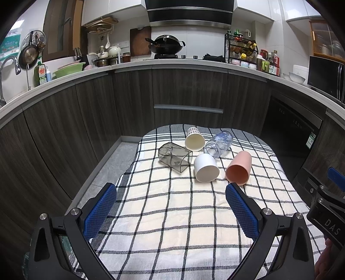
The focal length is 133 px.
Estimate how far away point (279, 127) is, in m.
0.714
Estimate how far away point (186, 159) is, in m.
0.393
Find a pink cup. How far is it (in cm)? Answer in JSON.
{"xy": [239, 171], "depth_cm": 36.2}
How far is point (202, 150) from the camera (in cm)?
48.8
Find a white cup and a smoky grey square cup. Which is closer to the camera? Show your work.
White cup: pixel (206, 167), depth ≈ 33.3 cm
Smoky grey square cup: pixel (174, 156), depth ≈ 38.0 cm
Depths: 33.3 < 38.0
Closer to the camera: white cup
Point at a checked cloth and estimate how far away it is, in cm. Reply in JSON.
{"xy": [172, 215], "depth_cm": 28.1}
